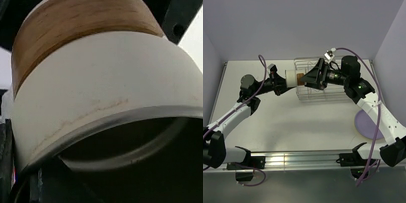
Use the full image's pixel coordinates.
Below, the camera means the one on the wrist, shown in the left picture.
sensor-to-cup at (x=124, y=94) distance	10.5 centimeters
pixel (x=135, y=49) vs pixel (x=165, y=139) nearer	Pixel (x=135, y=49)
measured depth of pixel (x=36, y=97)	12.1 centimeters
